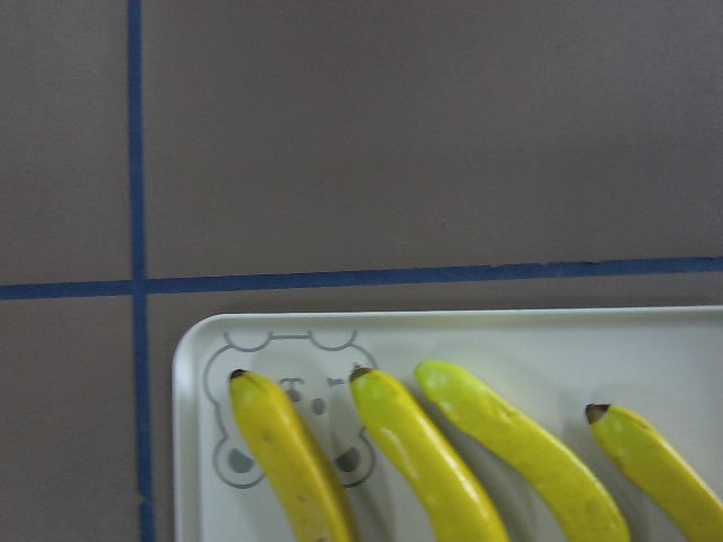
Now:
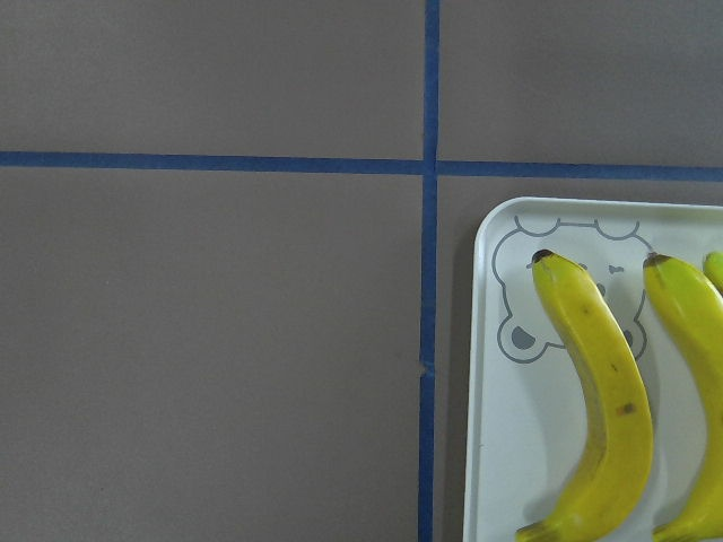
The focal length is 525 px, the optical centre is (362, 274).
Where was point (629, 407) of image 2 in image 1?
[322, 540]
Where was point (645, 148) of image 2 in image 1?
[360, 252]
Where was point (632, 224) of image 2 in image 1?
[348, 333]
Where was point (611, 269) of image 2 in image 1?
[330, 382]
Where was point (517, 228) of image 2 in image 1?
[228, 344]
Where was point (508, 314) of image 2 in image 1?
[224, 435]
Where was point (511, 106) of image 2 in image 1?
[219, 220]
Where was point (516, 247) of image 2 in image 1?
[228, 364]
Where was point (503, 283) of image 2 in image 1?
[216, 403]
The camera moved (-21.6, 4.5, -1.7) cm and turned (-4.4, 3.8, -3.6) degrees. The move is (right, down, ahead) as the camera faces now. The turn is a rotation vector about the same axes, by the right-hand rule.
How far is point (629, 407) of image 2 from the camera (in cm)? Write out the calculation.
In image 1: (322, 540)
Lens distortion: small
With the camera's turn undone = (322, 540) rotated by (4.4, -3.8, 3.6) degrees = (274, 489)
Disparity in x = 274 - 629 = -355 px
Pixels from centre = 274 - 362 = -88 px
Depth = (focal length · move right - pixels from centre · move ahead) / disparity = (525 · (-21.6) - (-88) · (-1.7)) / (-355) = (-11340 - 149.6) / (-355) = -11489.6 / (-355) = 32.4 cm
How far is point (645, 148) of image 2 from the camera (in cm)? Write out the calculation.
In image 1: (360, 252)
Lens distortion: small
With the camera's turn undone = (360, 252) rotated by (4.4, -3.8, 3.6) degrees = (328, 210)
Disparity in x = 328 - 645 = -317 px
Pixels from centre = 328 - 362 = -34 px
Depth = (focal length · move right - pixels from centre · move ahead) / disparity = (525 · (-21.6) - (-34) · (-1.7)) / (-317) = (-11340 - 57.8) / (-317) = -11397.8 / (-317) = 36.0 cm
